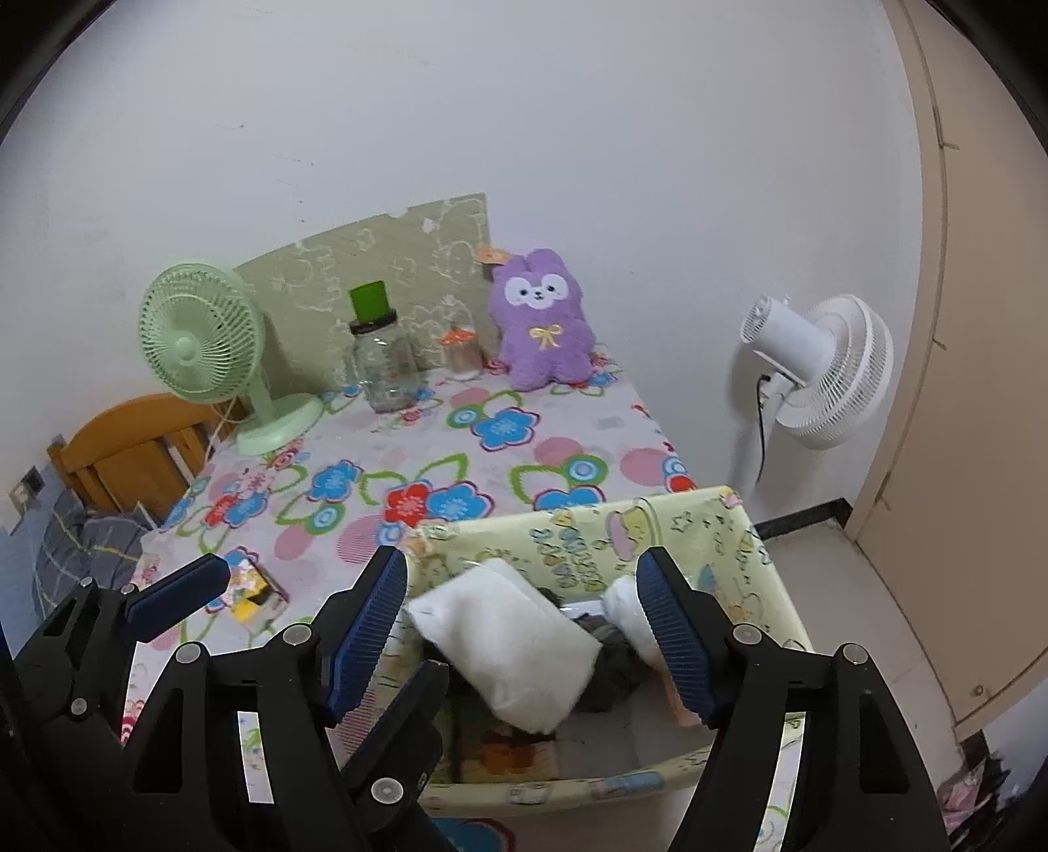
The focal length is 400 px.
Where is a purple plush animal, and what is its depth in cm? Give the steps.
Position in the image: (536, 300)
Endpoints: (500, 327), (582, 311)
Apparent size = √((582 − 500)² + (327 − 311)²) = 84 px
Actual size ≈ 12.1 cm
Distance = focal length × actual size ÷ apparent size = 400 × 12.1 ÷ 84 = 57.6 cm
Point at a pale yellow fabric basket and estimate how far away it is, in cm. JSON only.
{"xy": [573, 551], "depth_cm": 23.6}
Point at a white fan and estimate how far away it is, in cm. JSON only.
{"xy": [831, 359], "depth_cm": 50.2}
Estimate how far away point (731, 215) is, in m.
0.56
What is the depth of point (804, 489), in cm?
99.7
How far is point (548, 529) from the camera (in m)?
0.23
